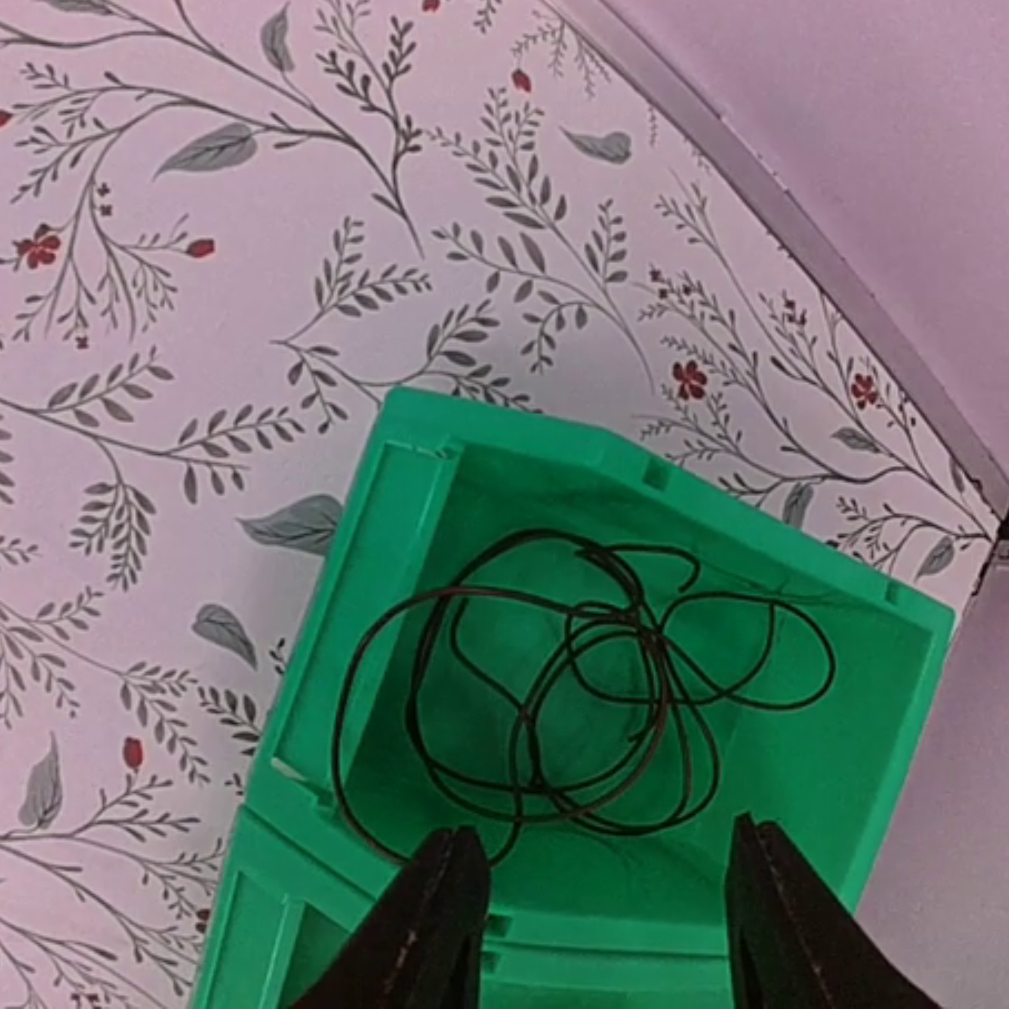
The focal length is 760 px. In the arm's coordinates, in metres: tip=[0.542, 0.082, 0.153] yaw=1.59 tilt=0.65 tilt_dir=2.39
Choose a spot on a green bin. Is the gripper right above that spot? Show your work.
Green bin: pixel (612, 450)
Going straight down, the gripper lands at: (380, 657)
Gap right in the picture ~ 0.039 m
Gap up in the picture ~ 0.058 m
Picture right, in the arm's axes = (cos(yaw), sin(yaw)) = (cos(1.59), sin(1.59)) = (-0.019, 1.000)
Picture up, in the arm's axes = (-sin(yaw), cos(yaw)) = (-1.000, -0.019)
Move = gap right * picture right + gap up * picture up = 0.039 * (-0.019, 1.000) + 0.058 * (-1.000, -0.019) = (-0.059, 0.038) m
Goal = tip + move = (0.542, 0.082) + (-0.059, 0.038) = (0.483, 0.120) m
Length of the move = sqrt((-0.059)**2 + 0.038**2) = 0.070 m
Lined up (within 0.02 m)? 0.070 >= 0.02, so no
